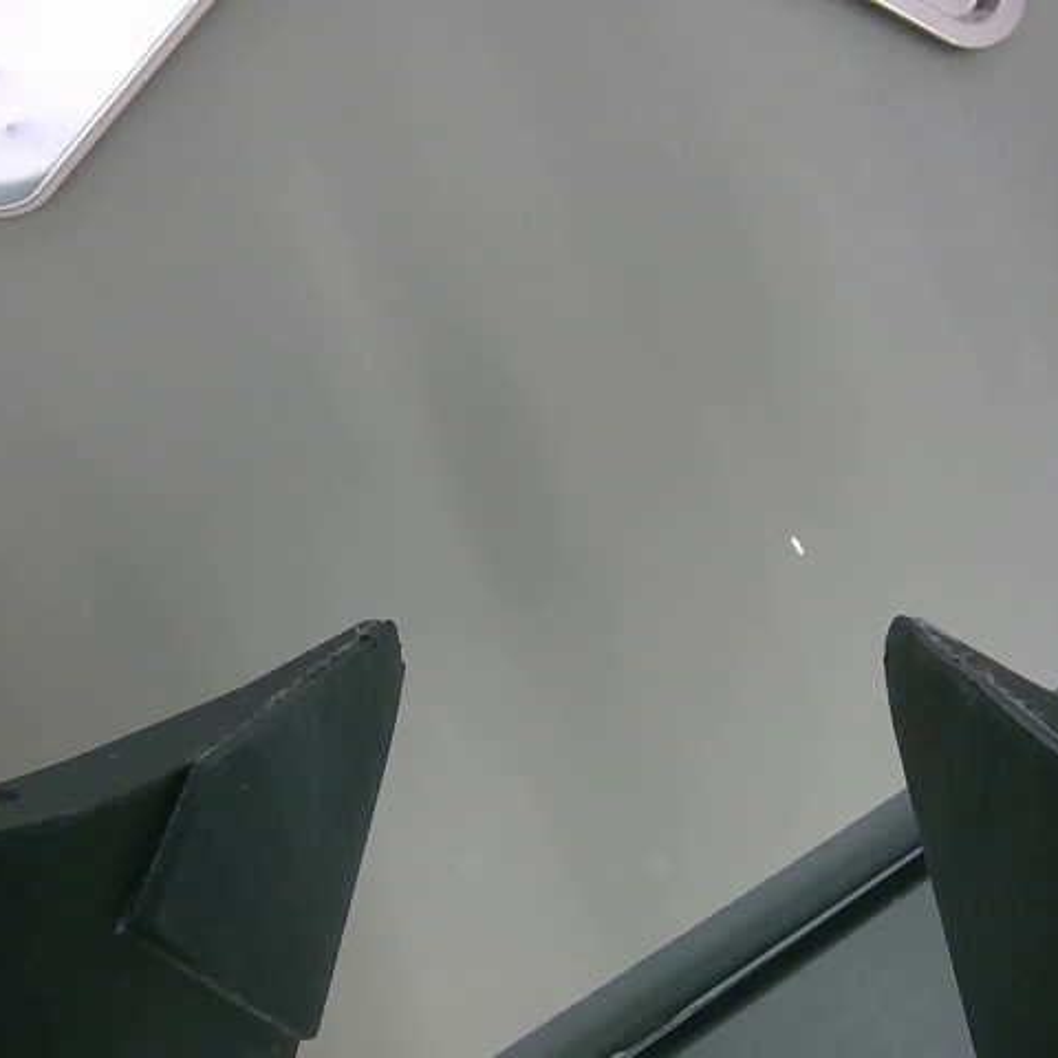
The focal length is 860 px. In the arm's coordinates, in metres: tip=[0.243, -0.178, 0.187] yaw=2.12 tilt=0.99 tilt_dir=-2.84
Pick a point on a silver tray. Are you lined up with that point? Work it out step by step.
Silver tray: pixel (23, 78)
Going straight down, the gripper lands at: (481, 617)
Gap right in the image ≈ -0.147 m
Gap up in the image ≈ 0.168 m
Image right, in the arm's axes = (cos(yaw), sin(yaw)) = (cos(2.12), sin(2.12)) = (-0.522, 0.853)
Image up, in the arm's axes = (-sin(yaw), cos(yaw)) = (-0.853, -0.522)
Move = gap right × image right + gap up × image up = -0.147 × (-0.522, 0.853) + 0.168 × (-0.853, -0.522) = (-0.067, -0.213) m
New position = tip + move = (0.243, -0.178) + (-0.067, -0.213) = (0.176, -0.391) m
Length of the move = √((-0.067)² + (-0.213)²) = 0.223 m
Lined up (within 0.02 m)? 0.223 ≥ 0.02, so no
